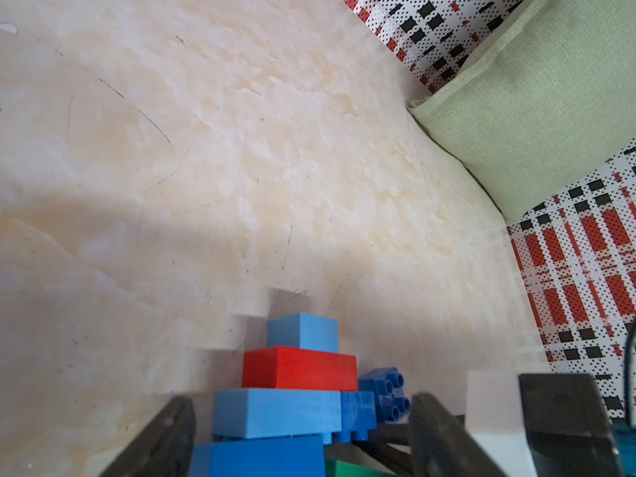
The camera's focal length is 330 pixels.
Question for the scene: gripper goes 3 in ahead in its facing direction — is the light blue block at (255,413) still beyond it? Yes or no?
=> no
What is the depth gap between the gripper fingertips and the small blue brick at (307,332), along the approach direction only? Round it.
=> 0.08 m
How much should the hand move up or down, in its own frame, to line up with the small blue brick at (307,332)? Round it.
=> 0.05 m down
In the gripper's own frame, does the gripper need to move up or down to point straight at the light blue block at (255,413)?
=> down
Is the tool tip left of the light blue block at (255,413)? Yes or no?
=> no
